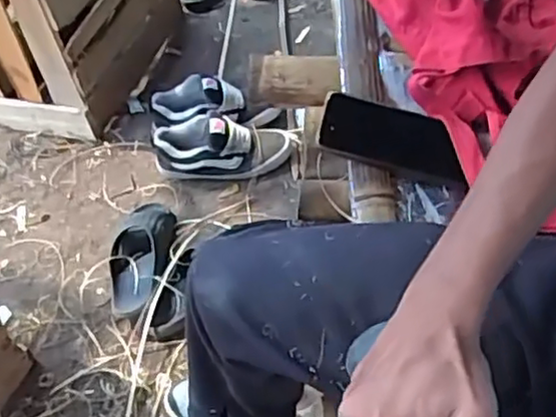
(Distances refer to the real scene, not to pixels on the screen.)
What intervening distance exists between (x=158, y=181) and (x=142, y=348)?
14.45 inches

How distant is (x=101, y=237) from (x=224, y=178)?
26.1cm

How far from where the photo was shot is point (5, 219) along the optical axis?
137.2cm

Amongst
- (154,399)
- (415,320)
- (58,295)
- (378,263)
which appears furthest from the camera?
(58,295)

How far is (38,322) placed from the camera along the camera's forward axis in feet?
3.971

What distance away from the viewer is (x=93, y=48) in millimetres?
1530

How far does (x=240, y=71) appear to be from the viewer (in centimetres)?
158.8

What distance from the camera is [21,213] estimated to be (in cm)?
137.8

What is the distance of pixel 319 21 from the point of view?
5.613ft

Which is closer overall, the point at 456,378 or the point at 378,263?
the point at 456,378

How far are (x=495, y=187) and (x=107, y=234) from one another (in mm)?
984

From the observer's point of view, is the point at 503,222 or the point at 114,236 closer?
the point at 503,222

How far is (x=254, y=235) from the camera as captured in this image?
621mm

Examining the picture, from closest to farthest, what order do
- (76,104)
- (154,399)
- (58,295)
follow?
(154,399), (58,295), (76,104)

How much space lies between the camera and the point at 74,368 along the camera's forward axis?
1152 millimetres

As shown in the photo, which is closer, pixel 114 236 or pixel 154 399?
pixel 154 399

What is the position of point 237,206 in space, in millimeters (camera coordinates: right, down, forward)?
(-77, -3, 1299)

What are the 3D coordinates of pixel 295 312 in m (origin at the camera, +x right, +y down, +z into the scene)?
(0.014, 0.087, 0.561)

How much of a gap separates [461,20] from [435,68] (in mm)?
56

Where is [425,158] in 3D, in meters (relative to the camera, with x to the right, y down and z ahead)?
(0.152, -0.051, 0.685)

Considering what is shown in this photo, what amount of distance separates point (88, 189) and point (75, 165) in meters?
0.083

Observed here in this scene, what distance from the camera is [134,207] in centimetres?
133.0

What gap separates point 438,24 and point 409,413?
1.565ft
